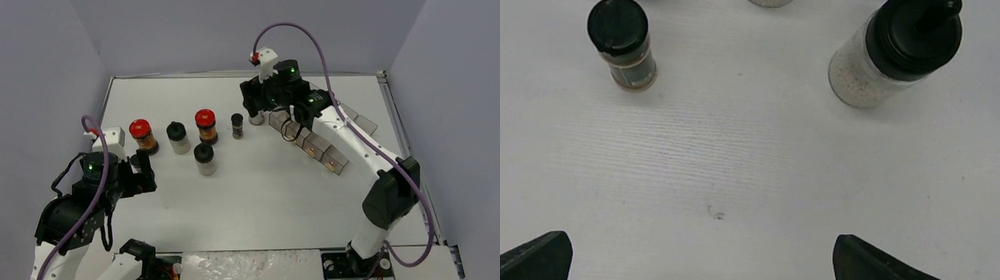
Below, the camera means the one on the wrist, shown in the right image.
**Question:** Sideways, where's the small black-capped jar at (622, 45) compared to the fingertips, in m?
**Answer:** left by 0.059

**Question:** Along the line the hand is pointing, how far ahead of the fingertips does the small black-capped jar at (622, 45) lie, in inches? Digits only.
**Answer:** 6.9

